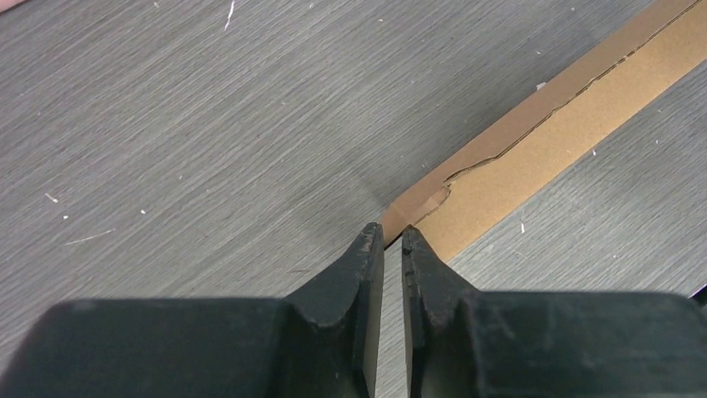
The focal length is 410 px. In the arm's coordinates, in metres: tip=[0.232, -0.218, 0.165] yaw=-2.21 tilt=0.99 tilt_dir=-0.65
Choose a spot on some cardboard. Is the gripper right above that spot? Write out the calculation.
Cardboard: at (493, 173)
Going straight down, the gripper lands at: (388, 234)
Gap right in the picture ~ 0.042 m
Gap up in the picture ~ 0.025 m
Picture right, in the arm's axes = (cos(yaw), sin(yaw)) = (cos(-2.21), sin(-2.21)) = (-0.597, -0.803)
Picture up, in the arm's axes = (-sin(yaw), cos(yaw)) = (0.803, -0.597)
Move = gap right * picture right + gap up * picture up = 0.042 * (-0.597, -0.803) + 0.025 * (0.803, -0.597) = (-0.005, -0.049) m
New position = tip + move = (0.232, -0.218) + (-0.005, -0.049) = (0.227, -0.267) m
Distance to move = sqrt((-0.005)**2 + (-0.049)**2) = 0.049 m
Lined up (within 0.02 m)? 0.049 >= 0.02, so no
